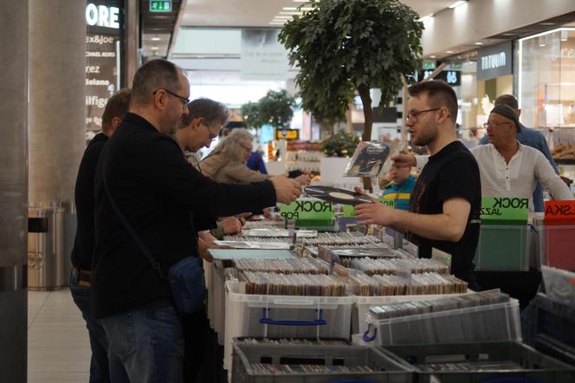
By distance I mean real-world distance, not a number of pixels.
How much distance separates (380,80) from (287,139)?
16.6 meters

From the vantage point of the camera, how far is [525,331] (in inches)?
106

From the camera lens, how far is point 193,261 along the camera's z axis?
310cm

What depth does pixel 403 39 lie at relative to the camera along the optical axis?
703 centimetres

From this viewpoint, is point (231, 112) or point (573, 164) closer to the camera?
point (573, 164)

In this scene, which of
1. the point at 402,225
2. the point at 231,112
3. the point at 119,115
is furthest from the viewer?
the point at 231,112

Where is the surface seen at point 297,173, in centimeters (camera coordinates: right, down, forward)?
(5, -8, 403)

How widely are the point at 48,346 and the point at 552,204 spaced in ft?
13.6

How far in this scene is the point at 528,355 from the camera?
2463mm

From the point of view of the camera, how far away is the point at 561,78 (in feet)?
49.4

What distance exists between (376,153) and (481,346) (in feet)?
8.06

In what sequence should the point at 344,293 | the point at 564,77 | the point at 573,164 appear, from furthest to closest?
the point at 564,77
the point at 573,164
the point at 344,293

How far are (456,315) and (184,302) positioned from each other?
990mm

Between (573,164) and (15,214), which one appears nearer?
(15,214)

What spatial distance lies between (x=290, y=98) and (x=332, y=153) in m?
18.0

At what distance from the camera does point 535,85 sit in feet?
52.9

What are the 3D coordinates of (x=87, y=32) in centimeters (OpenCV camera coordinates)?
(-264, -210, 1167)

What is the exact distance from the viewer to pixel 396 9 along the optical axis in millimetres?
7090

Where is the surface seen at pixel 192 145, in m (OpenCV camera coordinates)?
(-0.49, -0.24, 4.60)

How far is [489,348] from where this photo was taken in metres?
2.51

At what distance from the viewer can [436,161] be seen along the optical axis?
12.2 feet

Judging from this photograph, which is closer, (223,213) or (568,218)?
(223,213)

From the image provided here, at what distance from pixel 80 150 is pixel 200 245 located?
20.1ft
